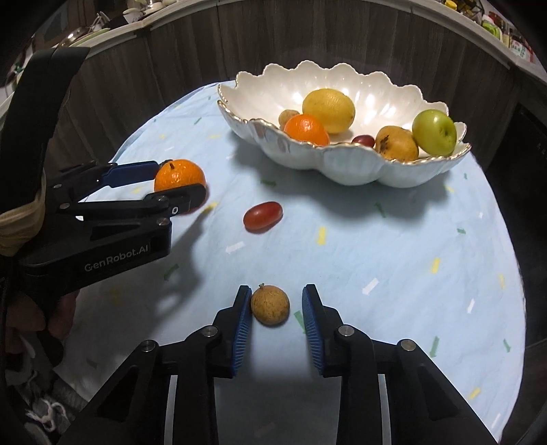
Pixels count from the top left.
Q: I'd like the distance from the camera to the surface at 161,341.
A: 10.6 cm
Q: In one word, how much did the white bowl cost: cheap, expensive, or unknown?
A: Unknown
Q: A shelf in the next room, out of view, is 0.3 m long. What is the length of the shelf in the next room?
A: 0.3 m
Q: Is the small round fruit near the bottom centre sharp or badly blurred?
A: Fairly sharp
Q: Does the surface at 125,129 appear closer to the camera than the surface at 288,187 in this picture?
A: no
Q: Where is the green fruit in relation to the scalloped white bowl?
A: The green fruit is in the bowl, near its right side.
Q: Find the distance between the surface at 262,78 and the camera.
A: 23.7 cm
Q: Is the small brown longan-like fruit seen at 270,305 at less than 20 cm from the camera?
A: yes
